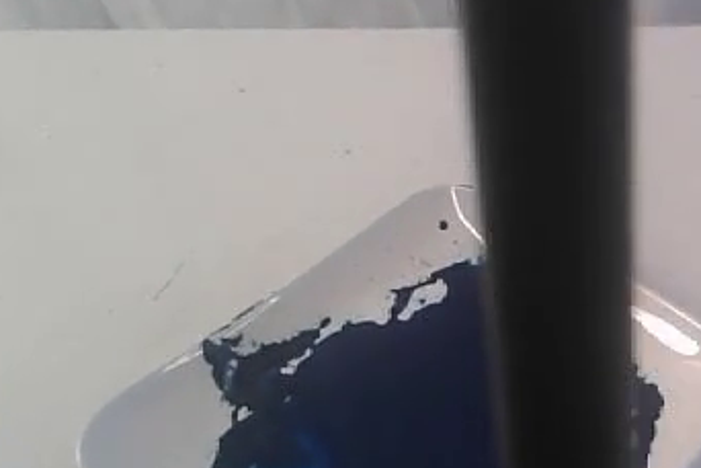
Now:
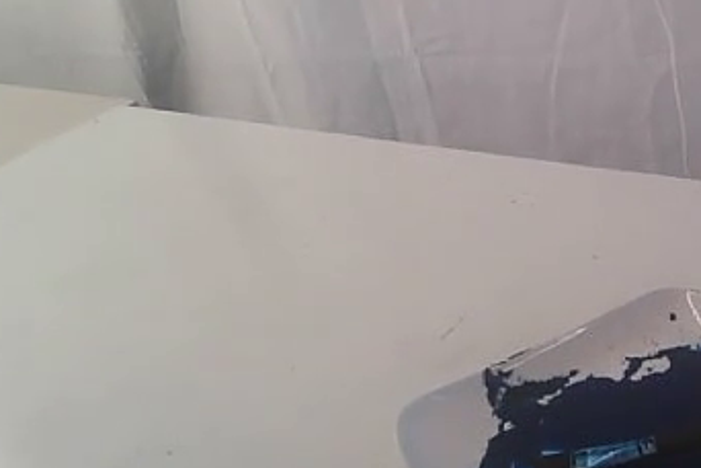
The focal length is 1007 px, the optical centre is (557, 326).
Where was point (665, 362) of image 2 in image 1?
[440, 287]
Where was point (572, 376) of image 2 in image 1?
[324, 327]
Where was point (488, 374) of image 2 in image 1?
[209, 346]
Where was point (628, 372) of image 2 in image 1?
[395, 309]
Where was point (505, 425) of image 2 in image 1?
[239, 413]
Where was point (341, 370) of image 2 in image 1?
[23, 365]
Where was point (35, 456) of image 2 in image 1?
out of view
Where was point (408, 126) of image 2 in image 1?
[115, 3]
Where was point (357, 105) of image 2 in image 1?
out of view
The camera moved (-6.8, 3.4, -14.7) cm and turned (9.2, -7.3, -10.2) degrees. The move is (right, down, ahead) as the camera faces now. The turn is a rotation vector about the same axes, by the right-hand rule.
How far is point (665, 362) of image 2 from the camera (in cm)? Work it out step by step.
Match in image 1: (440, 287)
Lens distortion: small
Without the rotation = (440, 287) rotated by (-9.2, 7.3, 10.2) degrees = (562, 440)
Disparity in x = 562 - 665 = -103 px
Pixels from centre = 562 - 557 = 5 px
Depth = (focal length * move right - pixels from centre * move ahead) / disparity = (1007 * (-6.8) - 5 * (-14.7)) / (-103) = (-6847.6 - (-73.5)) / (-103) = -6774.1 / (-103) = 65.8 cm
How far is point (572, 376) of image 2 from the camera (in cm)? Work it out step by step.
Match in image 1: (324, 327)
Lens distortion: small
Without the rotation = (324, 327) rotated by (-9.2, 7.3, 10.2) degrees = (443, 458)
Disparity in x = 443 - 572 = -129 px
Pixels from centre = 443 - 557 = -114 px
Depth = (focal length * move right - pixels from centre * move ahead) / disparity = (1007 * (-6.8) - (-114) * (-14.7)) / (-129) = (-6847.6 - 1675.8) / (-129) = -8523.4 / (-129) = 66.1 cm
